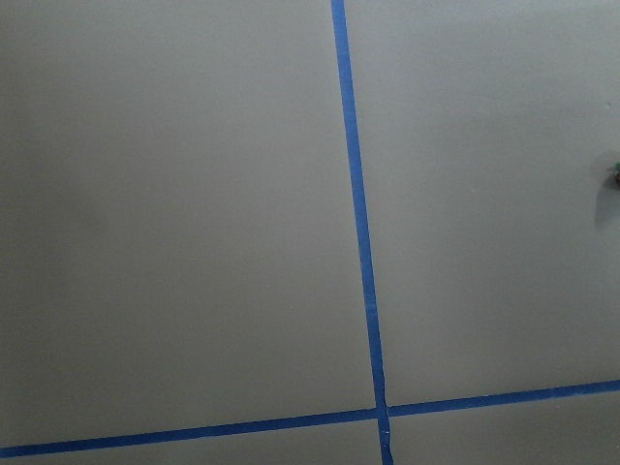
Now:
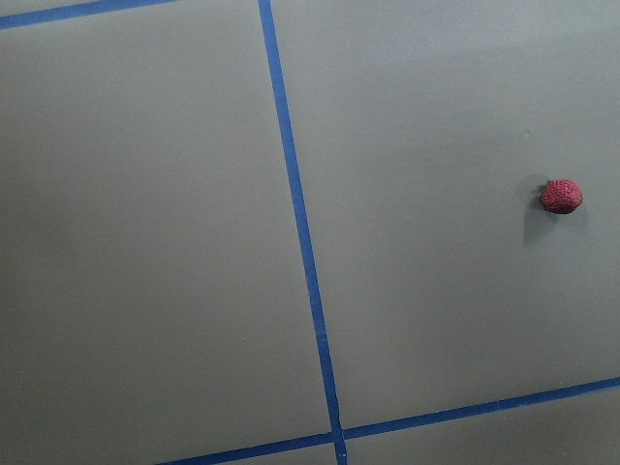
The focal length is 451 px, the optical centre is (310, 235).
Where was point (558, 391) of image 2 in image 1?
[617, 383]
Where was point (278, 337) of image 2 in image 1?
[326, 309]
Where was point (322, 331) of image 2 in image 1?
[372, 305]
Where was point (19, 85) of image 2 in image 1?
[73, 34]
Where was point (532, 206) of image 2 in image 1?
[606, 185]
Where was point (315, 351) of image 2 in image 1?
[364, 325]
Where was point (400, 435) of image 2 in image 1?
[447, 416]
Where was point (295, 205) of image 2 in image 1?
[352, 172]
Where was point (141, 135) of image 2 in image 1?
[196, 91]
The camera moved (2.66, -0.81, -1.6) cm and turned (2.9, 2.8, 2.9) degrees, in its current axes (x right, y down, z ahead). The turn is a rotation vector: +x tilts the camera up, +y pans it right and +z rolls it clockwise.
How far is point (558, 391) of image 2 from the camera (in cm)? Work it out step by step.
In image 1: (617, 383)
Lens distortion: small
Without the rotation = (617, 383) rotated by (-2.9, -2.8, -2.9) degrees = (598, 388)
Shift in x = 598 − 558 = 40 px
Pixels from centre = 598 − 310 = 288 px
Depth = (focal length × move right − pixels from centre × move ahead) ÷ shift = (451 × 2.66 − 288 × (-1.6)) ÷ 40 = (1199.66 − (-460.8)) ÷ 40 = 1660.46 ÷ 40 = 41.5 cm
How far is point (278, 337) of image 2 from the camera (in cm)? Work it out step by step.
In image 1: (326, 309)
Lens distortion: small
Without the rotation = (326, 309) rotated by (-2.9, -2.8, -2.9) degrees = (308, 332)
Shift in x = 308 − 278 = 30 px
Pixels from centre = 308 − 310 = -2 px
Depth = (focal length × move right − pixels from centre × move ahead) ÷ shift = (451 × 2.66 − (-2) × (-1.6)) ÷ 30 = (1199.66 − 3.2) ÷ 30 = 1196.46 ÷ 30 = 39.9 cm
